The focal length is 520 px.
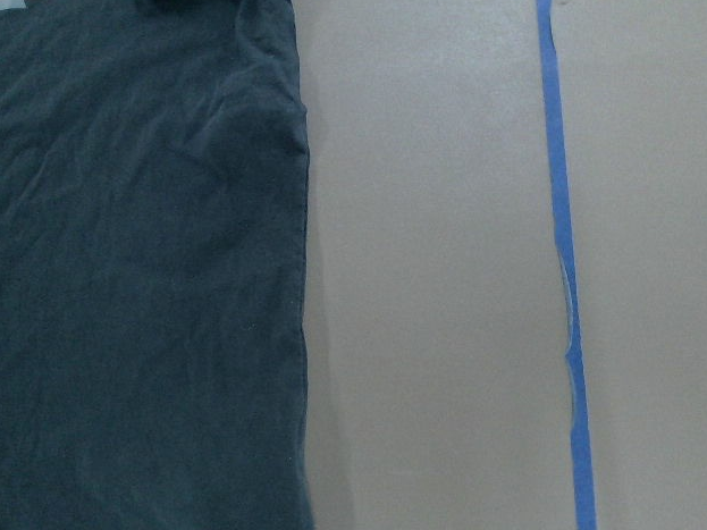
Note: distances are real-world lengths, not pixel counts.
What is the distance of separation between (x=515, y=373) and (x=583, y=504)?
73 millimetres

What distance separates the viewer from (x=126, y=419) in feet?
1.009

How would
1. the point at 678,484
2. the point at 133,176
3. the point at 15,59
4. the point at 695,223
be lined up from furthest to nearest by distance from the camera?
the point at 15,59, the point at 133,176, the point at 695,223, the point at 678,484

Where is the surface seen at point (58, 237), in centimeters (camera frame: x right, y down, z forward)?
(-18.9, -1.7, 33.7)

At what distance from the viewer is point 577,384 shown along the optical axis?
28.3cm

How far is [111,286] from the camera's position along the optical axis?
0.326m

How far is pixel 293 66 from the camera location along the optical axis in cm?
33.3

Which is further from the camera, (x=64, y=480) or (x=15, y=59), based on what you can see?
(x=15, y=59)

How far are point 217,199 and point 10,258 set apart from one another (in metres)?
0.141

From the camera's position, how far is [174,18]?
0.354 metres

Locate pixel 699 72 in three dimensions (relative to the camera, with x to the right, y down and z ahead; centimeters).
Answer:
(20.6, -11.5, 30.8)

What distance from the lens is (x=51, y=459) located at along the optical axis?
30.9 centimetres

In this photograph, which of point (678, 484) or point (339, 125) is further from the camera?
point (339, 125)

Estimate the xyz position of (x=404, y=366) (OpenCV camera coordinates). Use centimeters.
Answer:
(2.9, 5.7, 29.6)

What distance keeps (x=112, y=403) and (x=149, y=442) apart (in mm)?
33

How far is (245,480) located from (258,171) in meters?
0.180

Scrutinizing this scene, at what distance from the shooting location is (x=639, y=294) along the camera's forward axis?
0.946ft

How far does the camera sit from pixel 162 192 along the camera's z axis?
1.091ft

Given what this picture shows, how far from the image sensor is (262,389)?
0.297 m

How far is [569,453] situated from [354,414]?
0.381ft

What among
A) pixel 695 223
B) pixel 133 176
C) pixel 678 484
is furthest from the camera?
pixel 133 176

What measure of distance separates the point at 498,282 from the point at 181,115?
225 millimetres

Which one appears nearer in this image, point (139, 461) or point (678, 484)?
point (678, 484)
